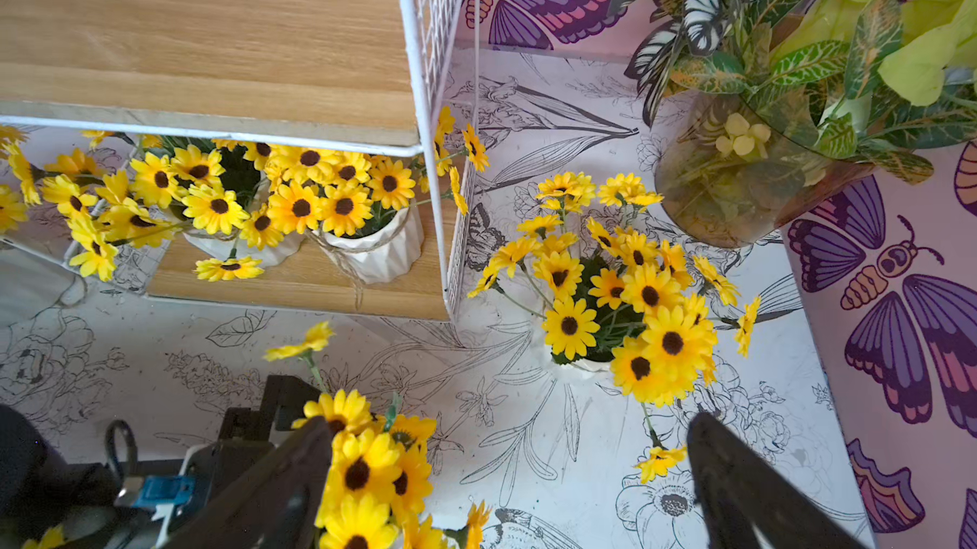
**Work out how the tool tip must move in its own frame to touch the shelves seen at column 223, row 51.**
122 millimeters left, 82 millimeters up and 105 millimeters forward

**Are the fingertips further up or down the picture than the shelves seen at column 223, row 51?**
down

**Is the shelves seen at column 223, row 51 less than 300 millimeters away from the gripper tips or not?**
yes

